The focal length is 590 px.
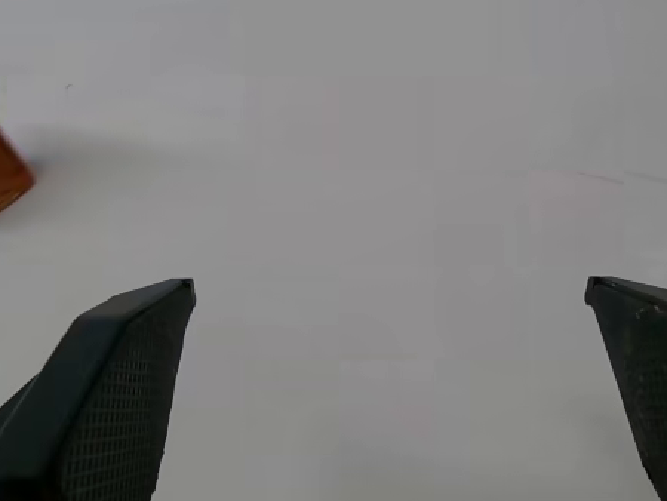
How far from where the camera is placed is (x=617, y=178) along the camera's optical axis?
0.752ft

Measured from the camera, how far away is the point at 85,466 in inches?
2.41

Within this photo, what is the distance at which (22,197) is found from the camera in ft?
1.12

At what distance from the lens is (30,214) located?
0.33 metres

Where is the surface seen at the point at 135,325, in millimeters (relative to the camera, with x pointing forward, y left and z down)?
(76, 26, 10)

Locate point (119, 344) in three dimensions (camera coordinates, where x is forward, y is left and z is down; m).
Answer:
(0.071, 0.026, 0.011)

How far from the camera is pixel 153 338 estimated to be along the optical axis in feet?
0.27

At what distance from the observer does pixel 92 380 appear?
65 millimetres

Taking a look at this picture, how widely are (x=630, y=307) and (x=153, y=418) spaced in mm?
72

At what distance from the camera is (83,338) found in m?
0.07

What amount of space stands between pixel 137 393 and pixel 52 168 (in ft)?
1.06

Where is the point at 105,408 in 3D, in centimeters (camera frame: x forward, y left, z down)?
(6.6, 2.6, 1.8)

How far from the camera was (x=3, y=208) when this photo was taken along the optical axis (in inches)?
13.29

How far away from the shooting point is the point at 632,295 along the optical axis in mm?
89
